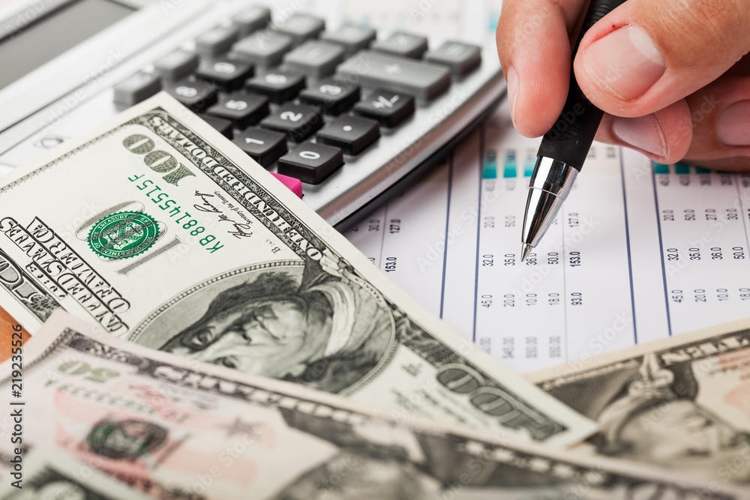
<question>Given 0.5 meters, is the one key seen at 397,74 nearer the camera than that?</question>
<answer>Yes</answer>
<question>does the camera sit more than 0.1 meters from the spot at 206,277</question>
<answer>Yes</answer>
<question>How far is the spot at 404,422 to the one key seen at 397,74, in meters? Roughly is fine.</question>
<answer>0.11 meters</answer>
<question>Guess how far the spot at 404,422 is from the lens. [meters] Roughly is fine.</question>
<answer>0.20 meters</answer>
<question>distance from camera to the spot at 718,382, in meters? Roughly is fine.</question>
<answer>0.21 meters</answer>
